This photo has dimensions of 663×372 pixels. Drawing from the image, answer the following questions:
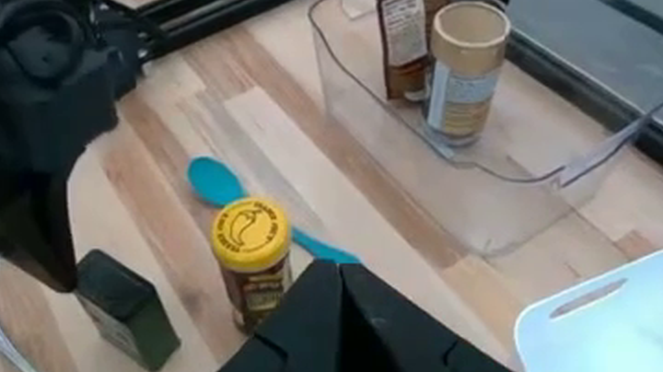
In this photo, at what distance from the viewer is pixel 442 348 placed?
72mm

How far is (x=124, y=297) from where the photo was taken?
0.361m

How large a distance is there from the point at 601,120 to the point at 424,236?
212 mm

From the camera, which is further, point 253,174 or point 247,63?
point 247,63

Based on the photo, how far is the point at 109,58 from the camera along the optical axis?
0.255m

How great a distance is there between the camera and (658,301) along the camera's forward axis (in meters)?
0.406

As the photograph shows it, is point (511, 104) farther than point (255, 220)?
Yes

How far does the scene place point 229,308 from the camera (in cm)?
44.8

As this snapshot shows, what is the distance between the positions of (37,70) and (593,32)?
87.83 inches

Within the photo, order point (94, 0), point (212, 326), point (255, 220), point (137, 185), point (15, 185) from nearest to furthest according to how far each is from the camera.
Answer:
point (15, 185)
point (255, 220)
point (212, 326)
point (137, 185)
point (94, 0)

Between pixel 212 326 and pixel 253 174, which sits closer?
pixel 212 326

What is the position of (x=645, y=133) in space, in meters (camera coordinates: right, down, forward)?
(0.270, -0.045, 0.538)

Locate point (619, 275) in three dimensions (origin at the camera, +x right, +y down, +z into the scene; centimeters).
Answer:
(17.7, 5.5, 38.3)

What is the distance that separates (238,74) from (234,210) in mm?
285

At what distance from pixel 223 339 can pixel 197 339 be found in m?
0.019

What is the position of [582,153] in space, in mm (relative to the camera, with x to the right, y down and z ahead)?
(220, -28, 544)

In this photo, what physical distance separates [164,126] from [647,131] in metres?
0.436

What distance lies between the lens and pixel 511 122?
0.569 metres

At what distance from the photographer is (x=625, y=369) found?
1.365ft

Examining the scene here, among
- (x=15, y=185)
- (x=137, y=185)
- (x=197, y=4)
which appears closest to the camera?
(x=15, y=185)

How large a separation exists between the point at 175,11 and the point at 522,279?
0.468m

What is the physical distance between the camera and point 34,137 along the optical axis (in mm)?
228

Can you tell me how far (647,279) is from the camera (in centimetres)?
39.3
